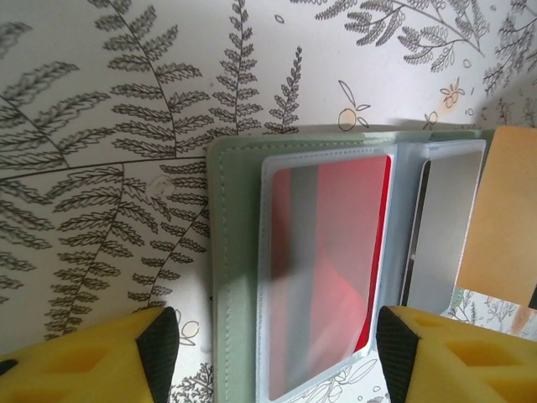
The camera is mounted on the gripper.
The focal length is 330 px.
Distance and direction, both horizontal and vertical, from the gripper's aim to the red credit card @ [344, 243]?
1.0 inches to the right and 0.2 inches up should do it.

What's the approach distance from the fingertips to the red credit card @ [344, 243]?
The red credit card @ [344, 243]: 1.3 inches.

